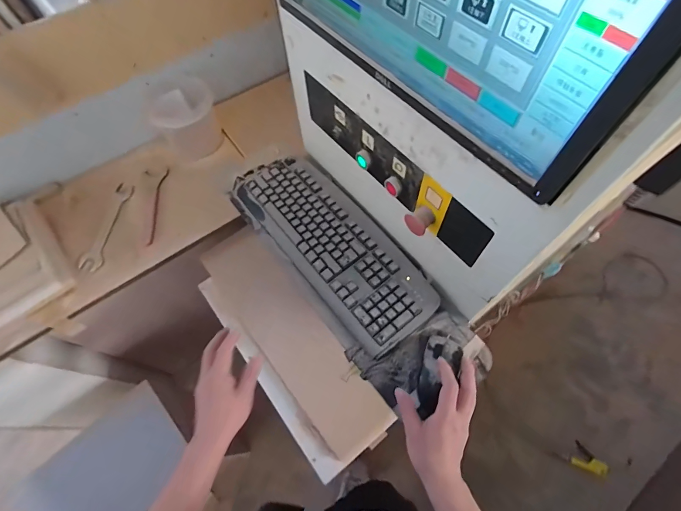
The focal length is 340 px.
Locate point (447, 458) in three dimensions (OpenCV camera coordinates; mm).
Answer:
(141, 267, 452)

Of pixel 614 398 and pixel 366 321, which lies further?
pixel 614 398

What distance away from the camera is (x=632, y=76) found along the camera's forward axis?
207 millimetres

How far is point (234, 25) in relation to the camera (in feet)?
2.958

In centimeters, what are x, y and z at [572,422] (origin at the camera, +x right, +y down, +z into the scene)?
(89.6, 64.5, 132.6)

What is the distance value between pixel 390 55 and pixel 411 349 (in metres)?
0.431

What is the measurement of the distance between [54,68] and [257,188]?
0.559 meters

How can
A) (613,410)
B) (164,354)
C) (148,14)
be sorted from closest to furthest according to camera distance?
(148,14) → (164,354) → (613,410)

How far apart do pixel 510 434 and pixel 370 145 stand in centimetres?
142.4

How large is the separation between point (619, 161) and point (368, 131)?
1.074 feet

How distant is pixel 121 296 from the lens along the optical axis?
1.007m

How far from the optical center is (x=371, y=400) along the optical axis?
714 mm

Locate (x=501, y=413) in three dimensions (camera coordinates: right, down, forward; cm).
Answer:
(68.9, 67.4, 146.7)

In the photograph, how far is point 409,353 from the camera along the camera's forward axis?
1.878 ft

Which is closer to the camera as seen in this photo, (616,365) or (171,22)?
(171,22)

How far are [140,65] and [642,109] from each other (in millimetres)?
1032

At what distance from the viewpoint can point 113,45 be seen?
32.02 inches

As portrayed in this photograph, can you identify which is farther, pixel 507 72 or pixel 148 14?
pixel 148 14

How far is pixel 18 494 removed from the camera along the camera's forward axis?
3.823ft

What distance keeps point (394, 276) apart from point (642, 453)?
4.639 ft

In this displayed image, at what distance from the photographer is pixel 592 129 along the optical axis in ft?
0.799

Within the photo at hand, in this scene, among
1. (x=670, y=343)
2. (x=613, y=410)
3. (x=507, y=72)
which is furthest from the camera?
(x=670, y=343)

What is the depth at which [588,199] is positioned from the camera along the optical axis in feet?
0.941
